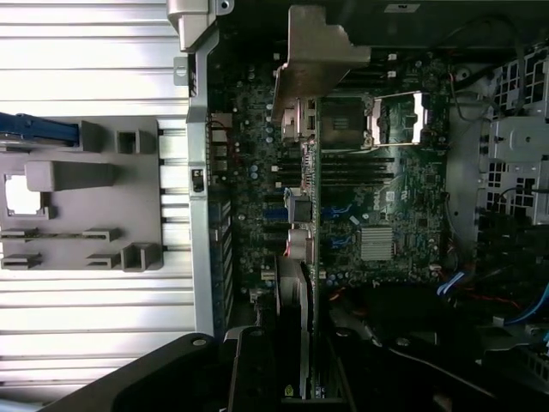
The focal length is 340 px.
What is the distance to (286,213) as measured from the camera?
1.464 feet

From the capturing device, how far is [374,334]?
0.363m

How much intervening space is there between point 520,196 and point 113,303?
21.71 inches

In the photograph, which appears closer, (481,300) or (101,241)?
(481,300)

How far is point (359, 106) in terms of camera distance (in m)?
0.432

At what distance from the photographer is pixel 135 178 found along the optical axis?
455mm

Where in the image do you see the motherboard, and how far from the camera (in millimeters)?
[377, 197], 449 millimeters

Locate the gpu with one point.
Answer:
(310, 223)

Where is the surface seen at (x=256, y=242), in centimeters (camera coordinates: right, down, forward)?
(-2.3, 4.3, 45.4)

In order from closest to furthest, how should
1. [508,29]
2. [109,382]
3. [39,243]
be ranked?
[109,382]
[508,29]
[39,243]

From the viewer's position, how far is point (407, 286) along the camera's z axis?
1.522ft

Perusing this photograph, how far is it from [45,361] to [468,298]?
0.597 meters

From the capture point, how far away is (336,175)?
44.3 centimetres

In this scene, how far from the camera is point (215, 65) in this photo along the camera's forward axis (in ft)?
1.117

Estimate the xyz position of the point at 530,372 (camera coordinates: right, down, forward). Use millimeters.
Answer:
(305, 192, 397)

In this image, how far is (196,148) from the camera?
0.951 ft

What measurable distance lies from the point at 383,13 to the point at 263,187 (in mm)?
234

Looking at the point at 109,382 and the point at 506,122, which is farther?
the point at 506,122

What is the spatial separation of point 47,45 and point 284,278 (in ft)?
1.609
